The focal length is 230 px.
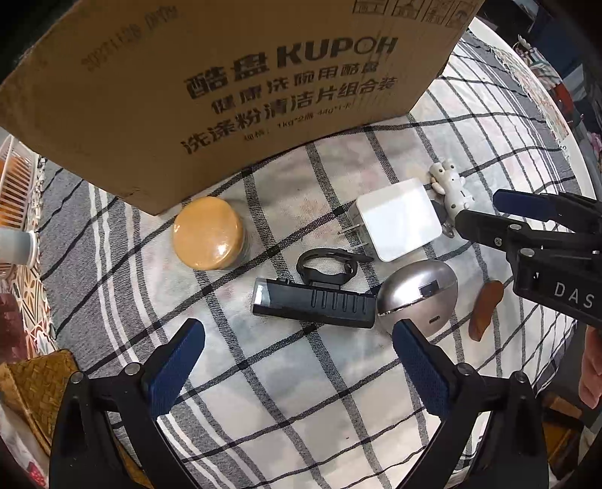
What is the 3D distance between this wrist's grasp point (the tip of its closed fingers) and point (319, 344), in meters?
0.033

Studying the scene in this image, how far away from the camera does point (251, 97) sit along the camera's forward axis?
8.5 centimetres

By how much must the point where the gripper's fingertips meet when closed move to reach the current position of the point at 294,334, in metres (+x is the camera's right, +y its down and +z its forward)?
(-0.003, 0.017, 0.016)

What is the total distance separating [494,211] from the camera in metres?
0.161

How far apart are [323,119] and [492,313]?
20.1cm

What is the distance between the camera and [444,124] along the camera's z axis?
0.167m

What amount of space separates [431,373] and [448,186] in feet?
0.453

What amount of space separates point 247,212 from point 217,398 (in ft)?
0.452

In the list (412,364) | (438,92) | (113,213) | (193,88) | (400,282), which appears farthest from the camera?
(438,92)

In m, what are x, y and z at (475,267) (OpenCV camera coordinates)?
(0.151, 0.010, 0.155)

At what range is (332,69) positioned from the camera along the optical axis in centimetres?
8.3

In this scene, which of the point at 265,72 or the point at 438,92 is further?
the point at 438,92

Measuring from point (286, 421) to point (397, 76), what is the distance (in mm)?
246

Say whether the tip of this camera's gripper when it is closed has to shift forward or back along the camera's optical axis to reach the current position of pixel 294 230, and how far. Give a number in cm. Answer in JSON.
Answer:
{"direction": "forward", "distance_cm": 2.3}

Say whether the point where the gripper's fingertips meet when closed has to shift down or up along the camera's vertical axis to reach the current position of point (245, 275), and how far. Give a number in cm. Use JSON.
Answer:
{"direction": "up", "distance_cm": 2.2}

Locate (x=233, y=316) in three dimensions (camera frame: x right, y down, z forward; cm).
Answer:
(-4.3, 4.0, 14.7)

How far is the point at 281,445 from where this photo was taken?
13.8 cm

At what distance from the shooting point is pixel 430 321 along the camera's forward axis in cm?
12.3

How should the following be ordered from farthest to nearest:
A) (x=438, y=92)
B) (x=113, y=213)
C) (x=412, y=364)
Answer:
(x=438, y=92), (x=113, y=213), (x=412, y=364)

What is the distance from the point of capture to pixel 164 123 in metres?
0.072

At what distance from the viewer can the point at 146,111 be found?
0.060 meters

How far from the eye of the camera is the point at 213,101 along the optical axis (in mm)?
76

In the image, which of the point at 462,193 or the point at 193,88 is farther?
the point at 462,193

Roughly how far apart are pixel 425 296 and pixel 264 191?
12.6cm

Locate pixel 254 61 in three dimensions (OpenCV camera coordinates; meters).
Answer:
(-0.017, -0.074, 0.063)

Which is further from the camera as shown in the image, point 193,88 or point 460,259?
point 460,259

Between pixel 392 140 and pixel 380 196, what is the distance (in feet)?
0.228
